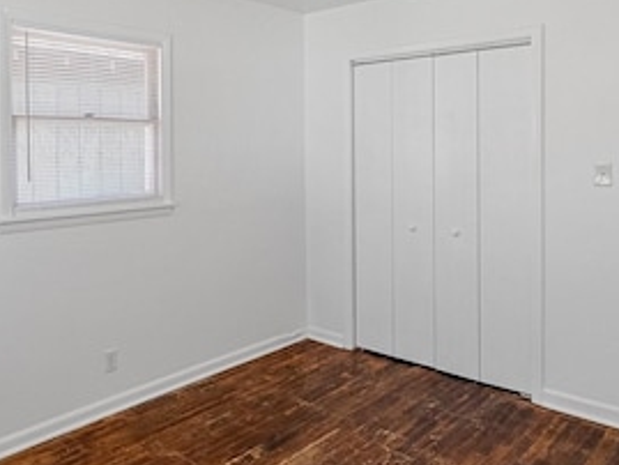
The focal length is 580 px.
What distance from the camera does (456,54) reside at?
363cm

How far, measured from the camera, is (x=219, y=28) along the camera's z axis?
3.55 m

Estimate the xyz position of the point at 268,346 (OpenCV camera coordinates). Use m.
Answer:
(-0.34, 0.76, 4.21)

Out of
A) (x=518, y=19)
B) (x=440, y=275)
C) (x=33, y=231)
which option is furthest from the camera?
(x=440, y=275)

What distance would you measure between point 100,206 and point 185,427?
1.24 metres

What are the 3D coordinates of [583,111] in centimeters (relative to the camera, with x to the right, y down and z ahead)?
(142, -68, 324)

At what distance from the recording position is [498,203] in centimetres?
362

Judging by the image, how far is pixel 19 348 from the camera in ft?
9.07

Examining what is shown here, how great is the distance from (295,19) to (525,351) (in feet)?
8.70

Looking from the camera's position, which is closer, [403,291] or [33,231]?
[33,231]

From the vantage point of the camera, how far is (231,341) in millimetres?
3920

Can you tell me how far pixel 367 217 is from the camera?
13.7 feet

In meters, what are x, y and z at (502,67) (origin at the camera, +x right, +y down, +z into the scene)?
(1.11, -1.00, 3.48)

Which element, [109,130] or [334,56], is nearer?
[109,130]

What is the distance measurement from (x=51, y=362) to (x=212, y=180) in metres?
1.42

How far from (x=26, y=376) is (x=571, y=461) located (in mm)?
2606

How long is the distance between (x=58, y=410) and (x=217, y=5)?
99.4 inches

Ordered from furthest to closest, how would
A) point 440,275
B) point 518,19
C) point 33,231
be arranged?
1. point 440,275
2. point 518,19
3. point 33,231

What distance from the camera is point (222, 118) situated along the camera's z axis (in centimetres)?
365

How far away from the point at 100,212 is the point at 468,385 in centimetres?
244

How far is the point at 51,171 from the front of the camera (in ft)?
9.23

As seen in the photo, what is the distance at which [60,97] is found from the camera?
9.15ft

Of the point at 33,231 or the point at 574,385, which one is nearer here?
the point at 33,231
